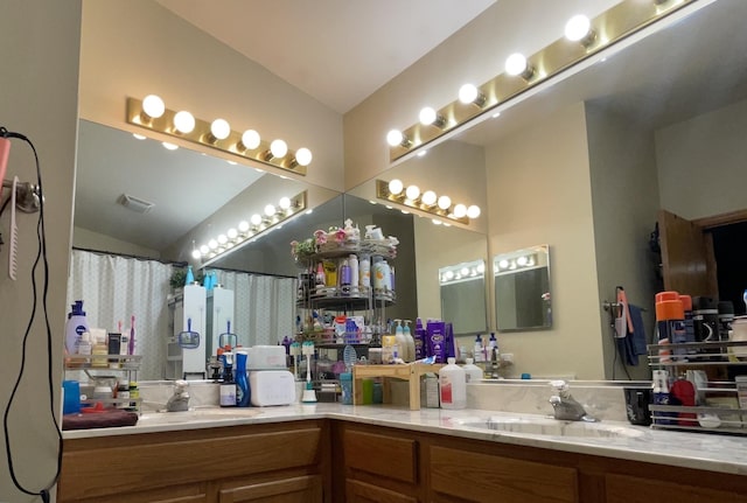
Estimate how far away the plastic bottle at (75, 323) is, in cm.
205.1
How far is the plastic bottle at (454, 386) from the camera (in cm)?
219.5
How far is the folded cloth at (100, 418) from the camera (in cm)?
168.6
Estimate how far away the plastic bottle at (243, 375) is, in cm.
247.5
